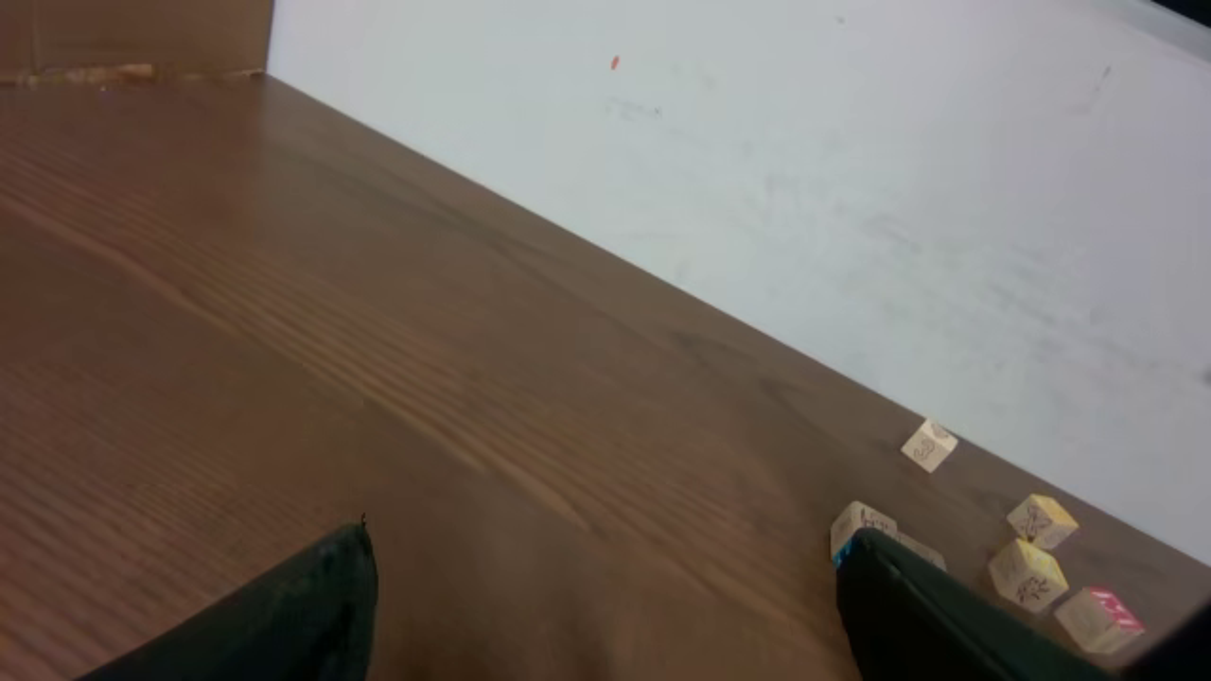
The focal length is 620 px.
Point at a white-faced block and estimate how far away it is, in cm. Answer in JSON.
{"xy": [1028, 577], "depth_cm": 41.1}
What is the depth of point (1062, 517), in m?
0.483
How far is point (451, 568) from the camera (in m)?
0.277
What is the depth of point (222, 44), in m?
0.590
